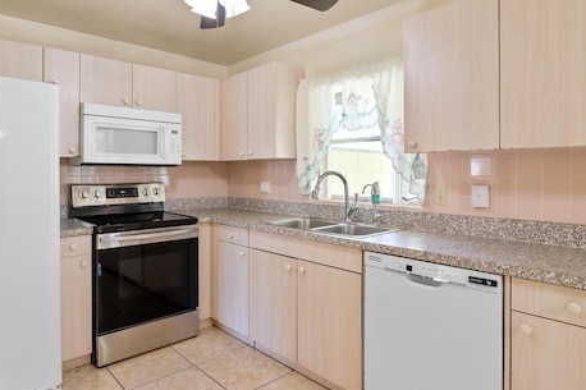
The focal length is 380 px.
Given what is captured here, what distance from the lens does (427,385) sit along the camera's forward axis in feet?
5.80

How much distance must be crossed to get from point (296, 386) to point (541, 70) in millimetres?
1980

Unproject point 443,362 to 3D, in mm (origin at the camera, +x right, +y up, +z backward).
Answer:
(622, -706, -1716)

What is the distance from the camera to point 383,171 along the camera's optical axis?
270 centimetres

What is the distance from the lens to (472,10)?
6.03 ft

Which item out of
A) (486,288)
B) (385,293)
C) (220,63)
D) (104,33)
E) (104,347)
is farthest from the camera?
(220,63)

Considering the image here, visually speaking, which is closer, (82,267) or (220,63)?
(82,267)

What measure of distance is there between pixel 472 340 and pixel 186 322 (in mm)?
1864

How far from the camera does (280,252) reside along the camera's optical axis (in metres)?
2.37

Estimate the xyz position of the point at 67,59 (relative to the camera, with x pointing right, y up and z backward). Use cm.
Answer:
(-152, 92, -234)

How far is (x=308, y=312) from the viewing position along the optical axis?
2.24 metres

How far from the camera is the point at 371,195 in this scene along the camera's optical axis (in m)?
2.59

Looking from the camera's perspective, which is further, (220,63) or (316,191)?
(220,63)

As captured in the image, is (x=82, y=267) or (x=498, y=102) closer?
(x=498, y=102)

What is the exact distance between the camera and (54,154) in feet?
6.00

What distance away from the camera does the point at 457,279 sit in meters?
1.65

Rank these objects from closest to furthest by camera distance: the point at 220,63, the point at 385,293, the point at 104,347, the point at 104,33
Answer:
the point at 385,293 → the point at 104,347 → the point at 104,33 → the point at 220,63

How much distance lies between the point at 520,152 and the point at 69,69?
273cm

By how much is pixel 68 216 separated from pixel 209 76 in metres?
1.87

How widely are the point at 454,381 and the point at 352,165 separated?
157 centimetres

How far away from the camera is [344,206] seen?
106 inches

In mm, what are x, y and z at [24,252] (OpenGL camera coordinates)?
(-1347, -290, -1750)

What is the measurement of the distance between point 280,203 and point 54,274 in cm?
177
